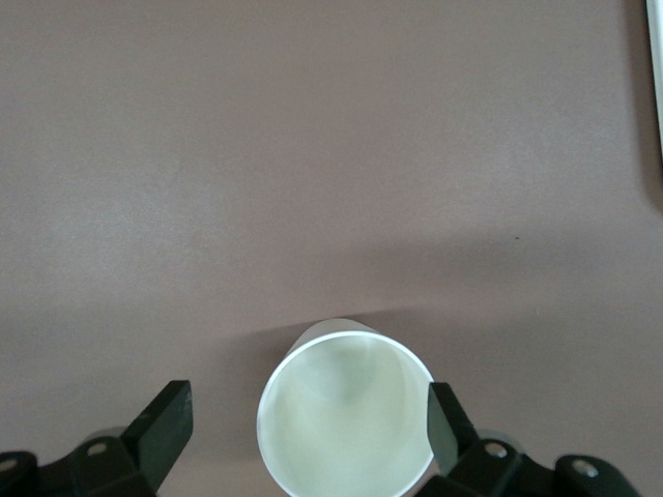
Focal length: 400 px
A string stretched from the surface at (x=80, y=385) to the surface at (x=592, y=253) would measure 32.8cm.
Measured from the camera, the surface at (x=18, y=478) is 9.6cm away.
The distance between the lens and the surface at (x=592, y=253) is 25.5cm.
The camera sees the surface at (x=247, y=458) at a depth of 24.6cm.
